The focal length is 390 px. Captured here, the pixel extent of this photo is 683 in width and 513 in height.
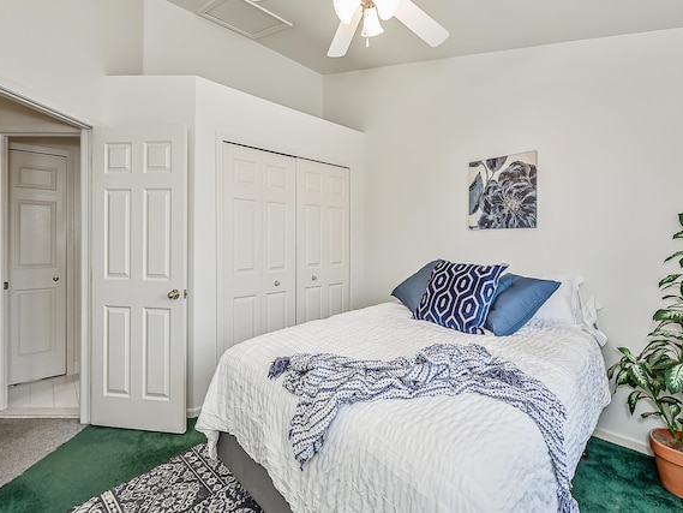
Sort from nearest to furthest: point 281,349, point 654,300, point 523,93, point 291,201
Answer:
point 281,349, point 654,300, point 523,93, point 291,201

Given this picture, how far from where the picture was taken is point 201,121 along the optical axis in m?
2.79

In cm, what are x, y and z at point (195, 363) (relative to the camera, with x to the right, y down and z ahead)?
(-104, 76, 282)

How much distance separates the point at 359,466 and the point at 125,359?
7.13 feet

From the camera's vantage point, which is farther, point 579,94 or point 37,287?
point 37,287

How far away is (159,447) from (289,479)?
141cm

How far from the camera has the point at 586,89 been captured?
2.55 meters

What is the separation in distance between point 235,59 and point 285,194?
4.36 feet

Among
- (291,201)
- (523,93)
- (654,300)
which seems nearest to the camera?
(654,300)

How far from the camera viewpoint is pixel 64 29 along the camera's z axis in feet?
8.12

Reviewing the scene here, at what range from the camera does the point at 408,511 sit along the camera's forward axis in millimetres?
1053

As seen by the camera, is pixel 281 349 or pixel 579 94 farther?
pixel 579 94

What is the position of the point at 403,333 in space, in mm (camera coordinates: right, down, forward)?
(359, 438, 2215)

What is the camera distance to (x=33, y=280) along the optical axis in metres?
3.64

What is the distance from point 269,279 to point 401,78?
216 cm

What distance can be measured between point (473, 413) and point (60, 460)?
94.3 inches

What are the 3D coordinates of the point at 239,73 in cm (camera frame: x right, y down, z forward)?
(-92, -165, 357)

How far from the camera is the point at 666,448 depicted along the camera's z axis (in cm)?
198

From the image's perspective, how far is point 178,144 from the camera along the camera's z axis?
8.69 ft

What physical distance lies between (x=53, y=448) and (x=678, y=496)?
351cm

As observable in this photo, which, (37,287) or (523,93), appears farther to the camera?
(37,287)

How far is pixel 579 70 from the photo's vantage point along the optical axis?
2577mm

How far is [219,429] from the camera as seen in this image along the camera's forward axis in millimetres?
1910
